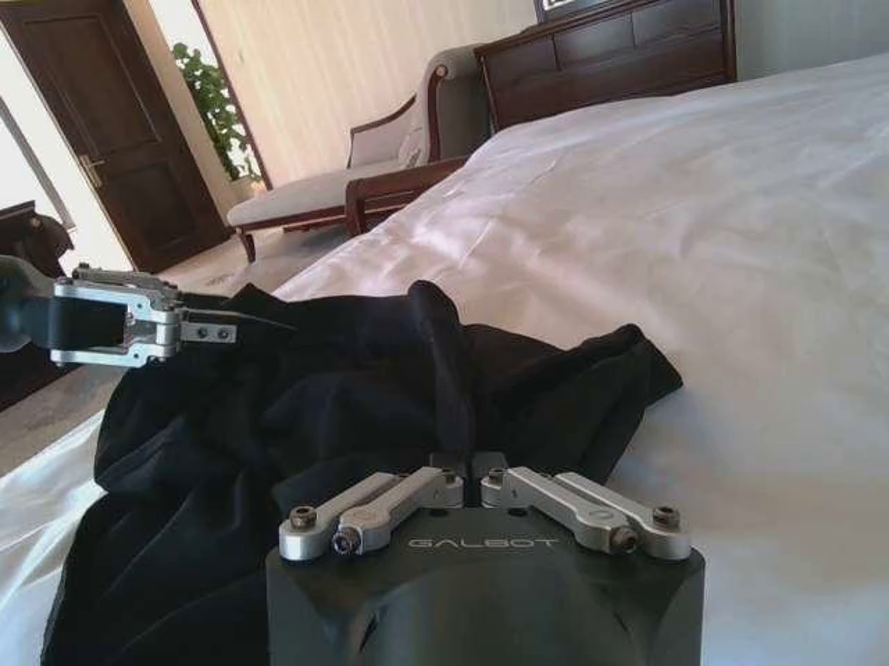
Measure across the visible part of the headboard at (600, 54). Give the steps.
Actual size ~ 111.3 cm
Edge pixels: (485, 78), (732, 28)
Apparent size = sqrt((732 - 485)**2 + (78 - 28)**2) = 252 px
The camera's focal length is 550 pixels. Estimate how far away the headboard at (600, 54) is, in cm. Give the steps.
Distance from the camera = focal length * actual size / apparent size = 550 * 111.3 / 252 = 242.9 cm
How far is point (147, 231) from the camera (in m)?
4.291
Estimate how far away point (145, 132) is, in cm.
424.1
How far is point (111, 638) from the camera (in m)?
0.220
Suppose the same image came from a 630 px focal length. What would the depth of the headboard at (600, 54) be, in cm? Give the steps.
Distance from the camera = focal length * actual size / apparent size = 630 * 111.3 / 252 = 278.2 cm
